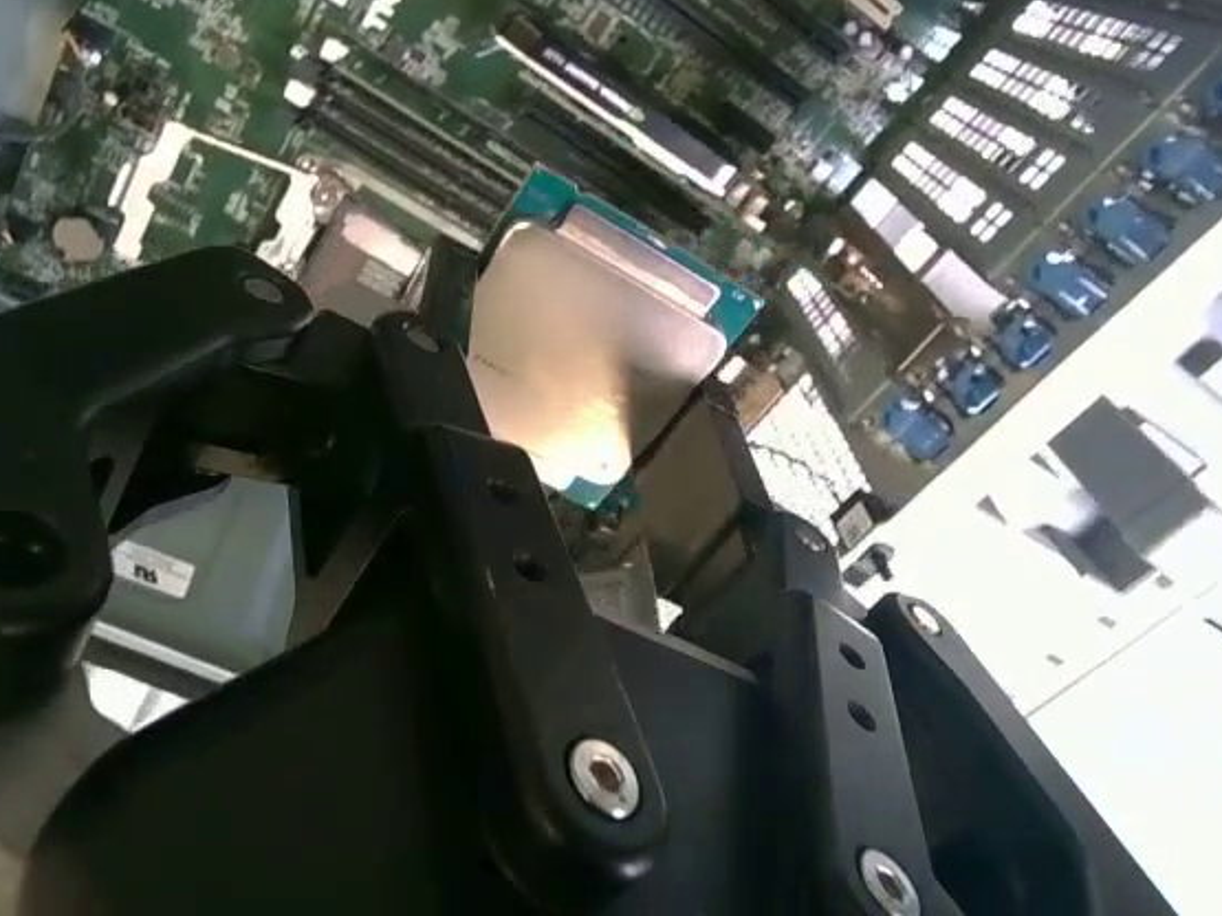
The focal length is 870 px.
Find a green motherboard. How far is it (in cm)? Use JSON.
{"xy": [291, 18], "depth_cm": 32.2}
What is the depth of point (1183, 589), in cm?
51.8
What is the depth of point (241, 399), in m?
0.10
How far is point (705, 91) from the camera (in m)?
0.34
